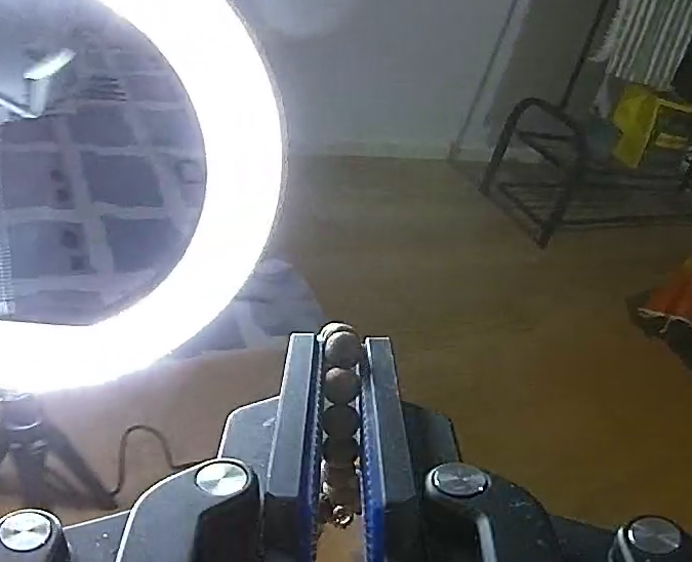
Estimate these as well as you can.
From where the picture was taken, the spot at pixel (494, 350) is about 4.6 feet away.
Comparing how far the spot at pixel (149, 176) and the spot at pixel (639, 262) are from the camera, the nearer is the spot at pixel (149, 176).
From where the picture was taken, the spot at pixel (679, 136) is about 6.7 feet away.
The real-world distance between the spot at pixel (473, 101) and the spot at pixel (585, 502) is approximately 4.8 feet.
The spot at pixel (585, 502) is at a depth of 3.6 feet.
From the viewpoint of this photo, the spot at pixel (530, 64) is 7.0 feet away.
